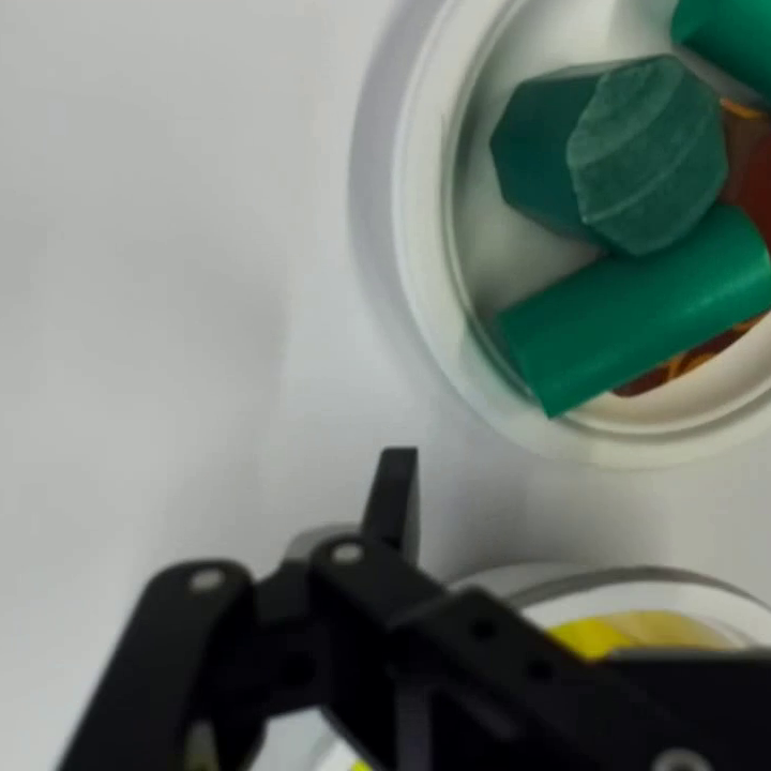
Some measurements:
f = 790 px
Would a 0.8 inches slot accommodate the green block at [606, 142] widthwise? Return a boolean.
False
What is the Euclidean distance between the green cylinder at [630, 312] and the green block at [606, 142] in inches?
1.6 inches.
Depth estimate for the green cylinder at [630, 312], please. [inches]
7.3 inches.
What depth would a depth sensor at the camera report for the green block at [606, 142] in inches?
6.3 inches.
